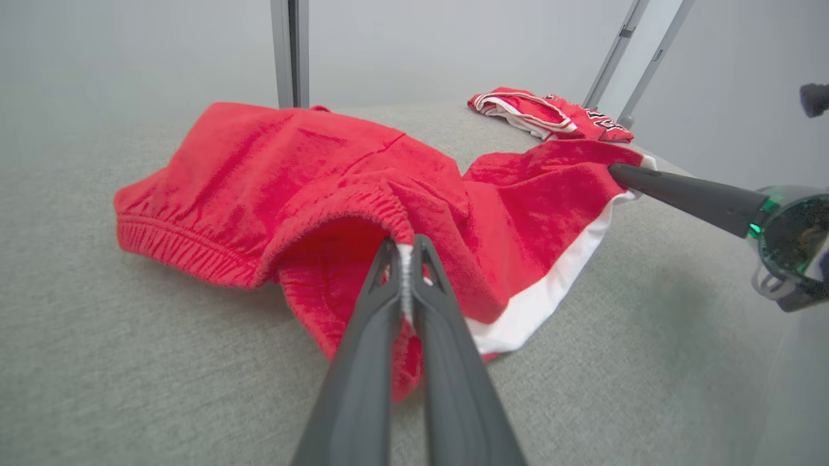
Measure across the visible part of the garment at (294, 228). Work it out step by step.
Physical span ≈ 27.6 cm
Endpoints: (114, 207), (583, 264)
Span in pixels = sqrt((583 - 114)^2 + (264 - 207)^2) = 472 px
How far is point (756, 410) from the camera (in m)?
0.18
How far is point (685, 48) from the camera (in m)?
0.98
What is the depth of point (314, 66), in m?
0.62
